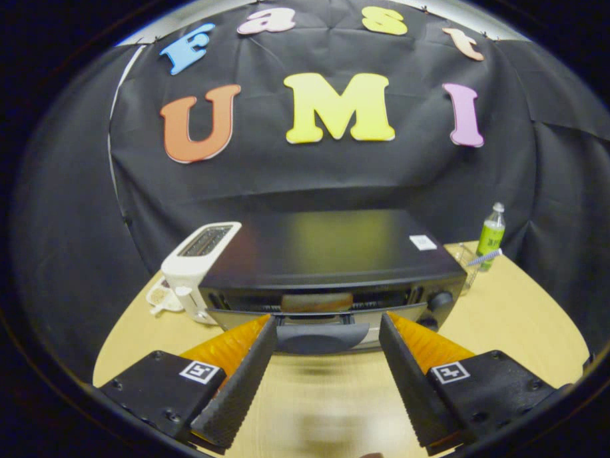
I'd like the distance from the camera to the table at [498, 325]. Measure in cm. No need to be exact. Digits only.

24

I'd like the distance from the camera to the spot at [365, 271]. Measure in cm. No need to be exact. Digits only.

22

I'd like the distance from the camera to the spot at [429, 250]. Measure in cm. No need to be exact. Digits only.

24

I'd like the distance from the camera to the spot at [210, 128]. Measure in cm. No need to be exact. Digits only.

57

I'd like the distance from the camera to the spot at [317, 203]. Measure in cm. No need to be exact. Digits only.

64

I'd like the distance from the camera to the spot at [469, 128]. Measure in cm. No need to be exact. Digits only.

52

